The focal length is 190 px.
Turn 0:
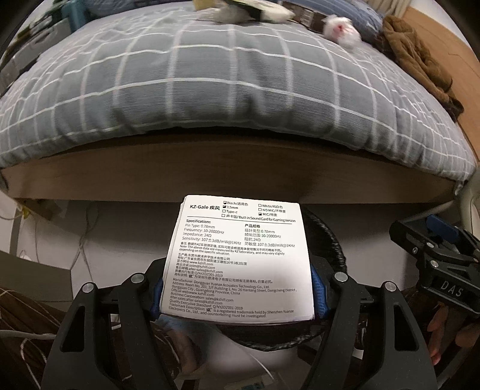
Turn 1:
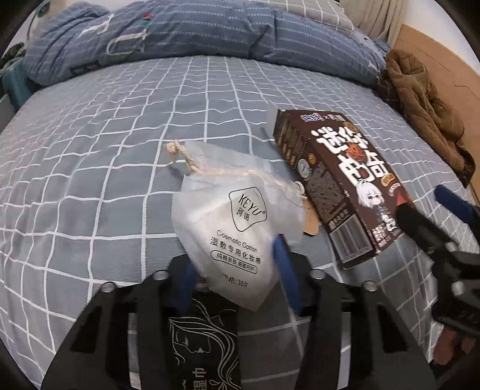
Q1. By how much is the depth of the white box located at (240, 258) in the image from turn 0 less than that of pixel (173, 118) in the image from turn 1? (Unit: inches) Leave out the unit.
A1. 5.2

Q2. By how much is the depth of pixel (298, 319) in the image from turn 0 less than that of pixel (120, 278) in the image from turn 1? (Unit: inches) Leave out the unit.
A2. 1.5

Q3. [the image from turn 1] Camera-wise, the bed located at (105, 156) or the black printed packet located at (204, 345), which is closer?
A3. black printed packet

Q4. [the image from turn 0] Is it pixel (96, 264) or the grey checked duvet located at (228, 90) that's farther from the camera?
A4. pixel (96, 264)

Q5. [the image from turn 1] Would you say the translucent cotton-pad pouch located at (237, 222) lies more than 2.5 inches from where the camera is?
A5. Yes

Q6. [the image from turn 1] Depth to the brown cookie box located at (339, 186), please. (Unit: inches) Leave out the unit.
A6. 4.6

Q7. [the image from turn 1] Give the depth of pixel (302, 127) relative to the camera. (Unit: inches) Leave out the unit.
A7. 5.8

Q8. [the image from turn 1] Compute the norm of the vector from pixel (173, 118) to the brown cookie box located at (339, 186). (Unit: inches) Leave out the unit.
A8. 8.1

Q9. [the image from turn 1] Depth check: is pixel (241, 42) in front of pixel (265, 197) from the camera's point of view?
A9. No

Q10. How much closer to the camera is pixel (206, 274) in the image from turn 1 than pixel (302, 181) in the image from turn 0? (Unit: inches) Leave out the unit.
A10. 7.1

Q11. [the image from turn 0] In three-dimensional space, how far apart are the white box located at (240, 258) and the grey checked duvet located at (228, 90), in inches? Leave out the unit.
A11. 4.6

